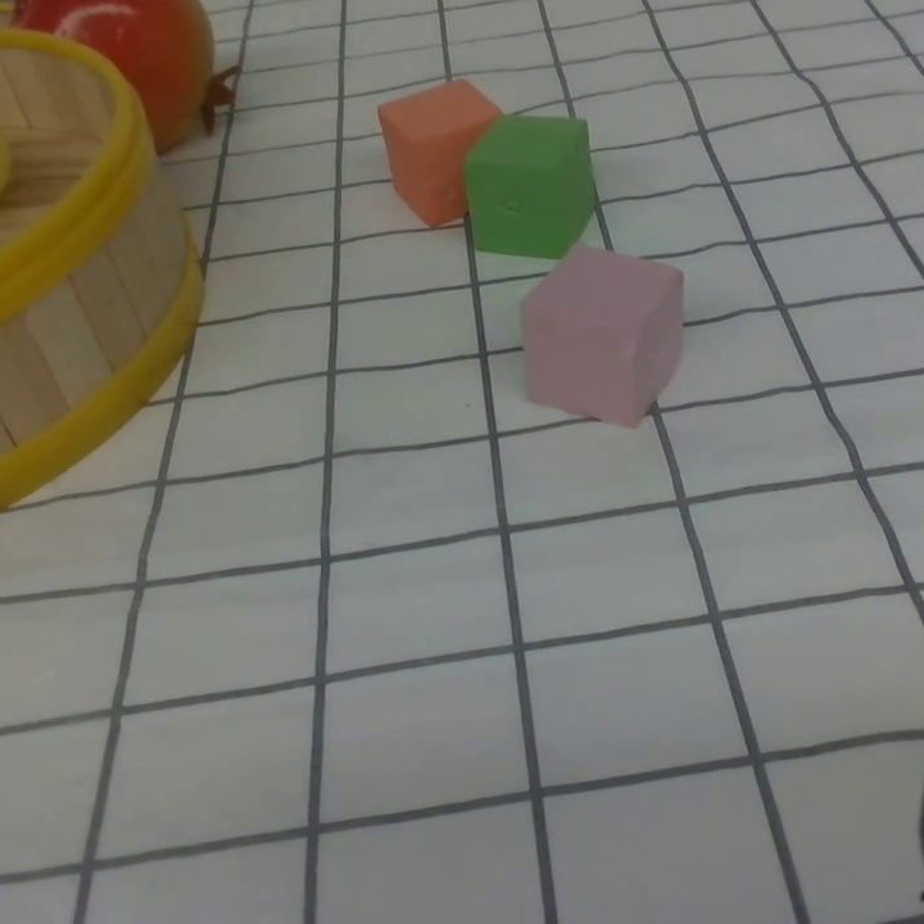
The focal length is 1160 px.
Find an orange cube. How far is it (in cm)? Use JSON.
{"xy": [430, 146], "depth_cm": 40.1}
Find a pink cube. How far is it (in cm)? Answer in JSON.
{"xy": [601, 334], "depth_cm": 30.8}
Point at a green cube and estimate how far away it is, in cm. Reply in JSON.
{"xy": [529, 186], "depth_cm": 38.1}
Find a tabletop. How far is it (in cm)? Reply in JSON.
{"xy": [859, 384], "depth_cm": 32.9}
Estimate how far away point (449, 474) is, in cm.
32.3
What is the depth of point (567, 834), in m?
0.240
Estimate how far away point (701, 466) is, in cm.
31.3
